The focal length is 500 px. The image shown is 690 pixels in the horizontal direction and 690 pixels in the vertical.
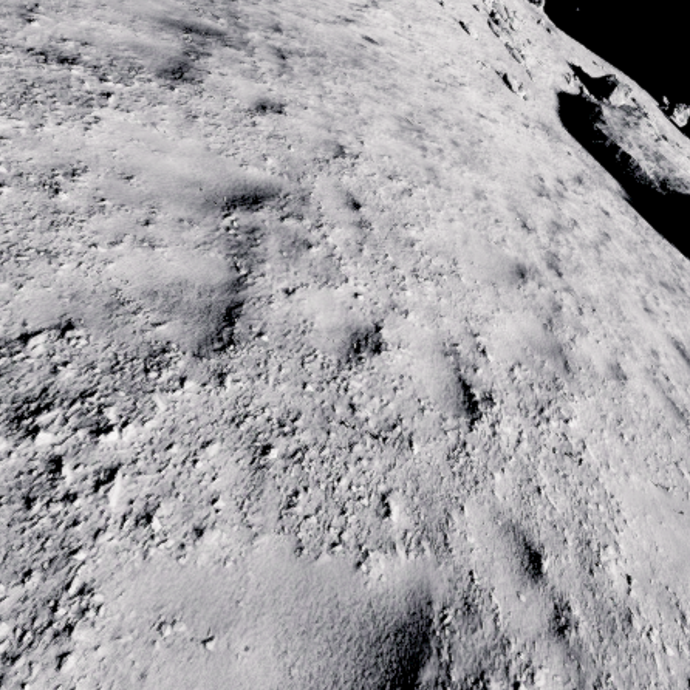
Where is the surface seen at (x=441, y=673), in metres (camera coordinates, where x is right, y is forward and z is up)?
(0.51, 2.62, -1.71)

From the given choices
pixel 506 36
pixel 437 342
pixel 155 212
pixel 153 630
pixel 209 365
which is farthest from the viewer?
pixel 506 36

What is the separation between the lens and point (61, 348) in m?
3.01

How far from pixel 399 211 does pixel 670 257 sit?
1757cm

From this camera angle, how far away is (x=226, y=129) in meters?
5.67

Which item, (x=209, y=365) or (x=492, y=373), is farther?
(x=492, y=373)

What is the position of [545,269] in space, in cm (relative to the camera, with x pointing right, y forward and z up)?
(328, 780, 123)

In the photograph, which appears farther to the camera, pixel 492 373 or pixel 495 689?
pixel 492 373

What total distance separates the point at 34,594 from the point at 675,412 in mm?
7135

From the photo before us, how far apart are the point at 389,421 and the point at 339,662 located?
162 cm

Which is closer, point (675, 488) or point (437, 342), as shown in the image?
point (437, 342)

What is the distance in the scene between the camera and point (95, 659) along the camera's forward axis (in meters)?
2.14

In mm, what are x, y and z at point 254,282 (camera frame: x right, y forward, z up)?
(-729, 4122, 521)

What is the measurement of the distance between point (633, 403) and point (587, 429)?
150 centimetres

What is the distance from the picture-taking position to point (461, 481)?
11.9 ft

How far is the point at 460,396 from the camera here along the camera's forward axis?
4.26 metres

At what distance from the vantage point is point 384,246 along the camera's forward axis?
545 cm

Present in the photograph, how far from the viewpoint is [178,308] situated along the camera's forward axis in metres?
3.59

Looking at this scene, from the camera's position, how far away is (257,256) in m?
4.37

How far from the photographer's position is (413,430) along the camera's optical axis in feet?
12.3

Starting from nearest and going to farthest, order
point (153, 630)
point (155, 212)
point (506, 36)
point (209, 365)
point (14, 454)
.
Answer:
point (153, 630) → point (14, 454) → point (209, 365) → point (155, 212) → point (506, 36)

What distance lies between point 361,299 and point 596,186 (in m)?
19.4

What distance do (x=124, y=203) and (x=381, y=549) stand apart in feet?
10.7
